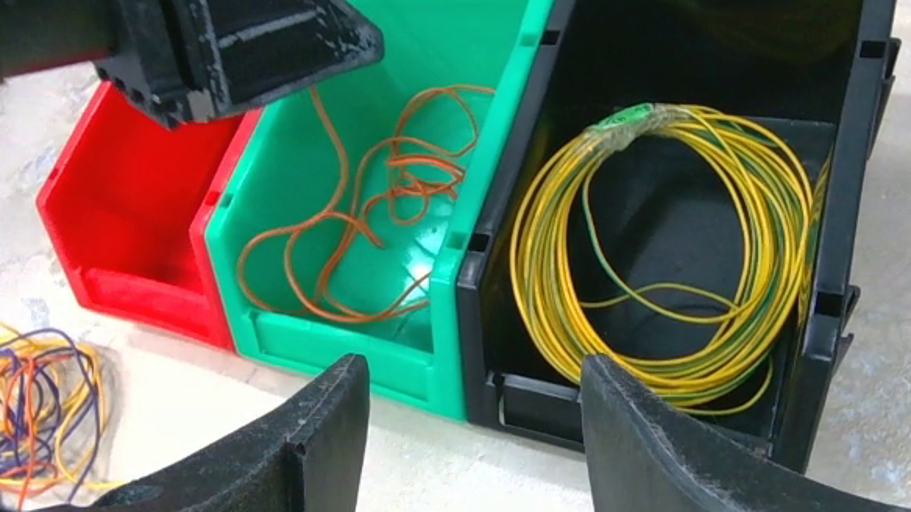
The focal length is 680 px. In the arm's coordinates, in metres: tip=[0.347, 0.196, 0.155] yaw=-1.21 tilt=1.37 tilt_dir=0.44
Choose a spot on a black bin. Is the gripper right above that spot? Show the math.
Black bin: at (758, 44)
Spot straight below the gripper: (603, 484)
Gap right in the picture ≈ 0.086 m
Gap up in the picture ≈ 0.152 m
Picture right, in the arm's axes = (cos(yaw), sin(yaw)) = (cos(-1.21), sin(-1.21)) = (0.353, -0.936)
Picture up, in the arm's axes = (-sin(yaw), cos(yaw)) = (0.936, 0.353)
Move = gap right * picture right + gap up * picture up = 0.086 * (0.353, -0.936) + 0.152 * (0.936, 0.353) = (0.173, -0.027) m
Target = tip + move = (0.347, 0.196) + (0.173, -0.027) = (0.520, 0.169) m
Distance to move = sqrt(0.173^2 + (-0.027)^2) = 0.175 m
Lined up (within 0.02 m)? 0.175 >= 0.02, so no
